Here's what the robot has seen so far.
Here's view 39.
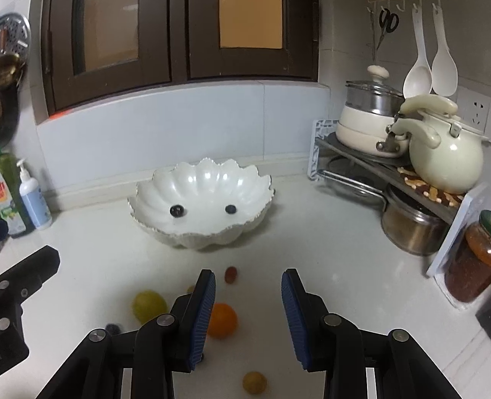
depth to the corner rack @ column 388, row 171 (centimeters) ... 38.5
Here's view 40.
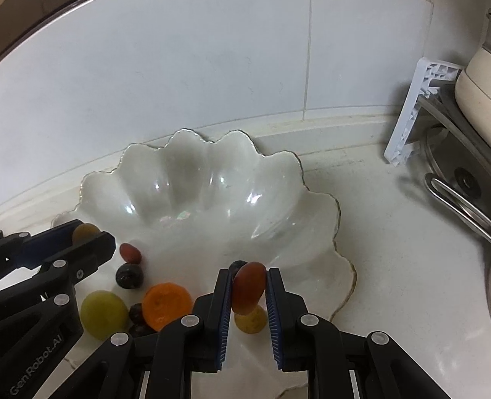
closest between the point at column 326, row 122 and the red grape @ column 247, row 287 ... red grape @ column 247, row 287
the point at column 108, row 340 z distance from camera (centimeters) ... 6.1
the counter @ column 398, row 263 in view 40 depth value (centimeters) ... 21.3
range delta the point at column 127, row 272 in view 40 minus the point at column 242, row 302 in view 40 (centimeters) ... 8.7
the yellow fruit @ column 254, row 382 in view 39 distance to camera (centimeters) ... 19.1
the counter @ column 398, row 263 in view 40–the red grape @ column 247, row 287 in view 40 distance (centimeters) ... 19.6
